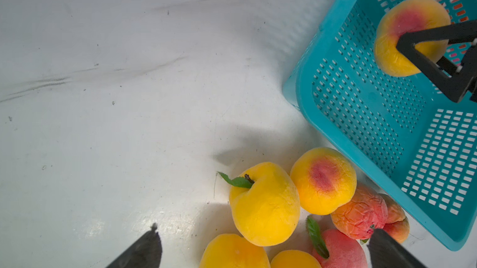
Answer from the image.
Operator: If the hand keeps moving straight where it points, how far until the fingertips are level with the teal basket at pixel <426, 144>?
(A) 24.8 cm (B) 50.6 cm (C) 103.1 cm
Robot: A
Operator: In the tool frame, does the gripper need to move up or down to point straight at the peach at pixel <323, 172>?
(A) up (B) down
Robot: B
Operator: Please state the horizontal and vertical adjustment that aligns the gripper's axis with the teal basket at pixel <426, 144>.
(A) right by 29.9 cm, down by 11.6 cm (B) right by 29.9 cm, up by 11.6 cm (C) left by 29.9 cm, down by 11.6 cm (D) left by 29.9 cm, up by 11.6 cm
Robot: A
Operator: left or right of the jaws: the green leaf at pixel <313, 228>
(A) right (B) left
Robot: A
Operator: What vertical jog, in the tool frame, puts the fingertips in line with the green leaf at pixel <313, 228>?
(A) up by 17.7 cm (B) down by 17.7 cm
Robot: B
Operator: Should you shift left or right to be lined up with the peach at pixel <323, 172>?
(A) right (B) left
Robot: A
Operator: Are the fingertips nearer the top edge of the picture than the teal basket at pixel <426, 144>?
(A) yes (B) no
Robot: B
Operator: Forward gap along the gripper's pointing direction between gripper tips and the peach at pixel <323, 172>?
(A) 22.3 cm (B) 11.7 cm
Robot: B
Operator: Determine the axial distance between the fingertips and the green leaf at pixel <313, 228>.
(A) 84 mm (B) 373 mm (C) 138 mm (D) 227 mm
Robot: C
